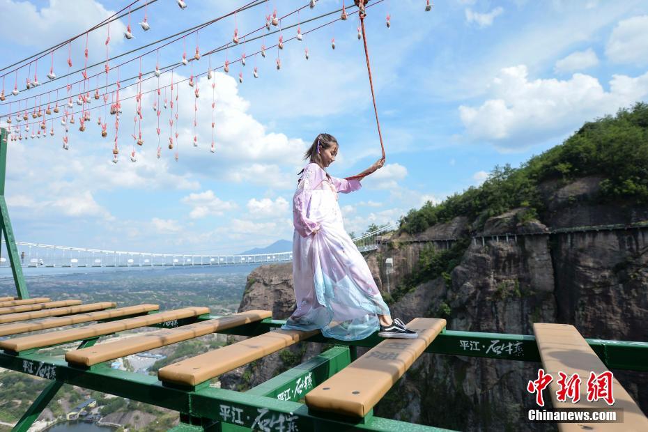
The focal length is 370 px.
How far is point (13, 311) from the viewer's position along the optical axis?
3.93 meters

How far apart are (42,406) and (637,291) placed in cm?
1797

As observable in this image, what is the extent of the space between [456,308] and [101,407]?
194ft

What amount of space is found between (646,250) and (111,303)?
17.7 meters

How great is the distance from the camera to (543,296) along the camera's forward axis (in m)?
16.1

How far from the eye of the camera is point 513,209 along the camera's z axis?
60.2 feet

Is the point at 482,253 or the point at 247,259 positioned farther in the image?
the point at 247,259

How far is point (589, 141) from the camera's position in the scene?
17.5 meters

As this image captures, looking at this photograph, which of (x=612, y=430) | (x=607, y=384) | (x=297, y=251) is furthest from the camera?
(x=297, y=251)

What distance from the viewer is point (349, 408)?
1.18 m

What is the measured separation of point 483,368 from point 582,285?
5.66 metres

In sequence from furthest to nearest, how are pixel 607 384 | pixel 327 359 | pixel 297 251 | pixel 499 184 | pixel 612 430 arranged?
pixel 499 184 → pixel 297 251 → pixel 327 359 → pixel 607 384 → pixel 612 430

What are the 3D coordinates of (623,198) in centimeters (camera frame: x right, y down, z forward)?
(1239, -71, 1536)

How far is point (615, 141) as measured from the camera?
1653 centimetres

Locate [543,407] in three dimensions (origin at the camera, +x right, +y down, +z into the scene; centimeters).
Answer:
(103, 90, 174)

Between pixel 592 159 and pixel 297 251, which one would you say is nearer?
pixel 297 251

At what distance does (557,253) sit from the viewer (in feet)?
52.7

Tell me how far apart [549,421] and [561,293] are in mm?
17255

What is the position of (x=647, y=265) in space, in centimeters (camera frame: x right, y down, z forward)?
(1210, 186, 1387)

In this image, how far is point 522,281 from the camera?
654 inches

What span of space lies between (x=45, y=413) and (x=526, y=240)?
67215mm

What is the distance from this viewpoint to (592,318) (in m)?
14.8

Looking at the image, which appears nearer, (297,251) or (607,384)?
(607,384)
